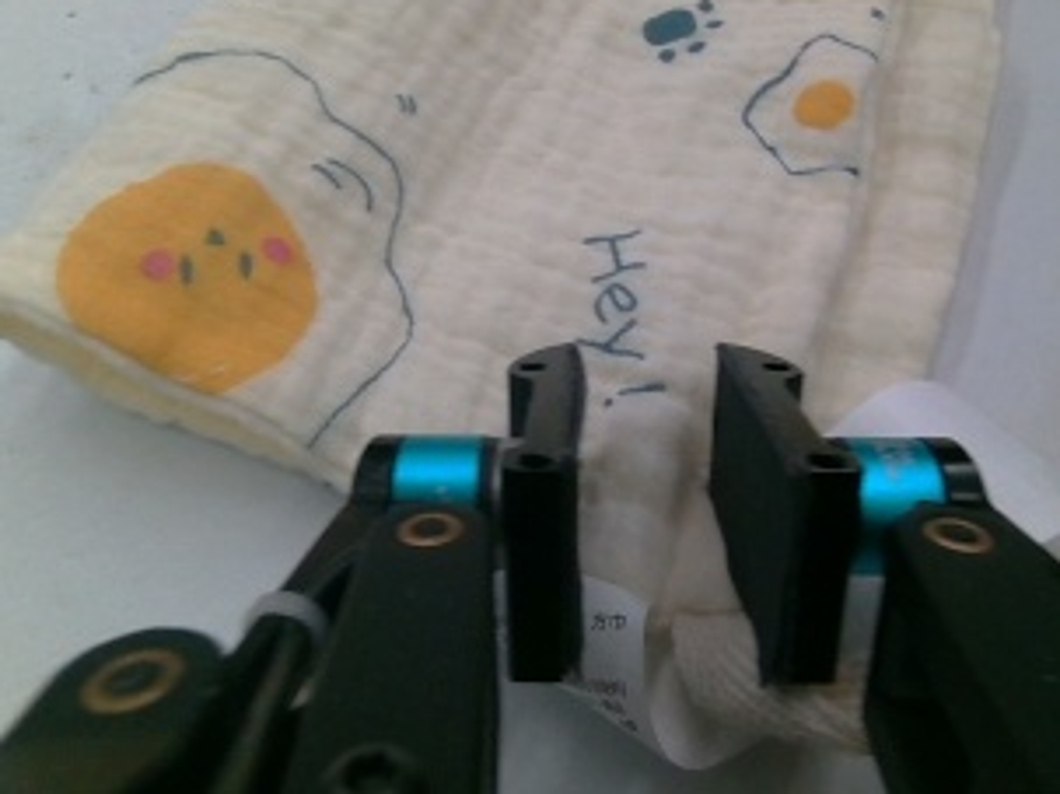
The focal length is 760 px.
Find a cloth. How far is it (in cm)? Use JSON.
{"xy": [446, 162], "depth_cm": 14.6}
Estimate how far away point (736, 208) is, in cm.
13.6
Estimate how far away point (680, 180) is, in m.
0.140
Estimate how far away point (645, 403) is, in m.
0.102
